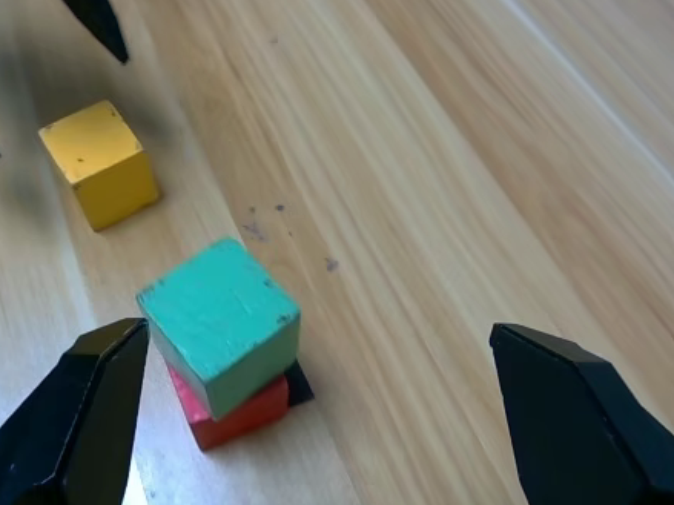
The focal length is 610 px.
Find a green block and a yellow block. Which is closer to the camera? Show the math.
Green block: at (224, 321), depth ≈ 20.2 cm
Yellow block: at (91, 145), depth ≈ 29.1 cm
Depths: 20.2 < 29.1
Closer: green block
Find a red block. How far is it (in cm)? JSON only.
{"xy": [269, 404], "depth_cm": 24.2}
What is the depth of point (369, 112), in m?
0.353
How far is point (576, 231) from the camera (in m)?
0.305
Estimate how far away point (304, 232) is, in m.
0.311
